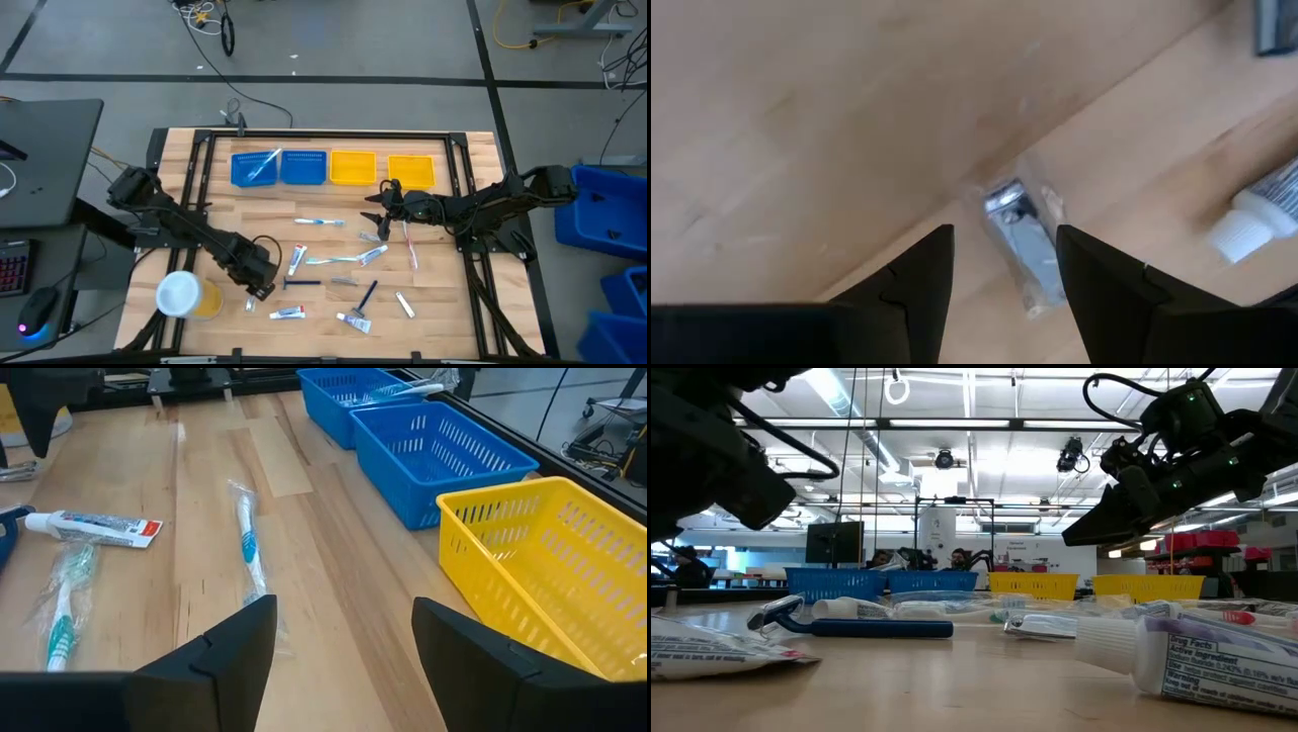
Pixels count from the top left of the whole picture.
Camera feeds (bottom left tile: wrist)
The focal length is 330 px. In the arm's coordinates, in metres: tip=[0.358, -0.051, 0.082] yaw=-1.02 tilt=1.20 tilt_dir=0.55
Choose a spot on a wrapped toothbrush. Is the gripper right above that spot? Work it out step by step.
Wrapped toothbrush: at (248, 541)
Spot straight below the gripper: (340, 723)
Error right in the image ~ -0.068 m
Error up in the image ~ 0.130 m
Image right, in the arm's axes = (cos(yaw), sin(yaw)) = (cos(-1.02), sin(-1.02)) = (0.523, -0.852)
Image up, in the arm's axes = (-sin(yaw), cos(yaw)) = (0.852, 0.523)
Move = error right * image right + error up * image up = -0.068 * (0.523, -0.852) + 0.130 * (0.852, 0.523) = (0.075, 0.126) m
New position = tip + move = (0.358, -0.051) + (0.075, 0.126) = (0.433, 0.075) m
Length of the move = sqrt(0.075**2 + 0.126**2) = 0.147 m
Lined up (within 0.02 m)? 0.147 >= 0.02, so no
